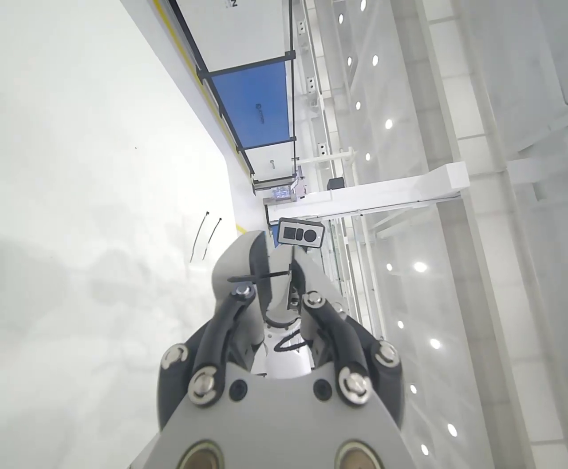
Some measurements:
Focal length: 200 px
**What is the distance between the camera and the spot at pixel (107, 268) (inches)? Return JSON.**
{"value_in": 8.2}

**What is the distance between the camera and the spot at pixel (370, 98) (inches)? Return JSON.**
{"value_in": 155.2}

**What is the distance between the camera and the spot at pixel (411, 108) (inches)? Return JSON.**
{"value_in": 121.9}

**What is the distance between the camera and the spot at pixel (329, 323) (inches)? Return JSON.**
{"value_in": 3.0}

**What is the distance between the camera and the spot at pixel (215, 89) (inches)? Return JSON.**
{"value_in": 55.4}

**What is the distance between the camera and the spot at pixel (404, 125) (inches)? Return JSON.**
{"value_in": 129.3}

